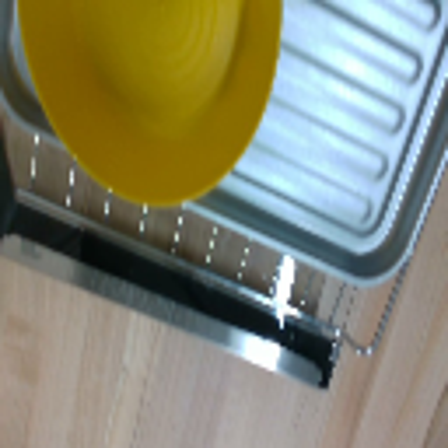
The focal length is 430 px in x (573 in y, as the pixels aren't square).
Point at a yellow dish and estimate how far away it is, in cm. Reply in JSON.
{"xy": [159, 103], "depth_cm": 24.4}
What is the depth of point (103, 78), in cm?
24.1
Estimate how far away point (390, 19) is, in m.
0.23
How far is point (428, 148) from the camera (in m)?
0.25
